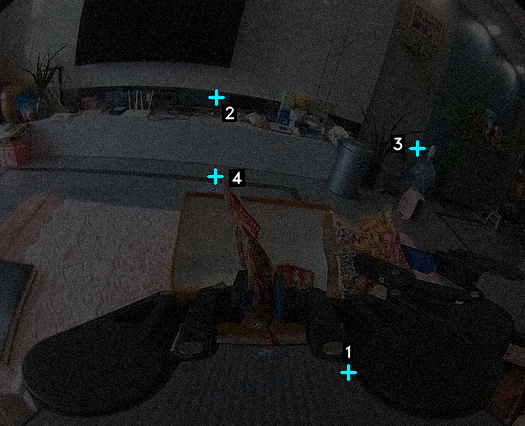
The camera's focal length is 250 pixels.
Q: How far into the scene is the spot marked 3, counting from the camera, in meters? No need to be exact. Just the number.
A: 2.1
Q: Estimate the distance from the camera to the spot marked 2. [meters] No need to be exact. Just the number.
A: 1.6
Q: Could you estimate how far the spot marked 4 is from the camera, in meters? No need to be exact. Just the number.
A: 1.6
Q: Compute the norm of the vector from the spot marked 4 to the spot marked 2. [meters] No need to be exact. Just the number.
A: 0.6
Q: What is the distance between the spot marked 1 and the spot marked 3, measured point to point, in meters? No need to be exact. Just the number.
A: 2.7
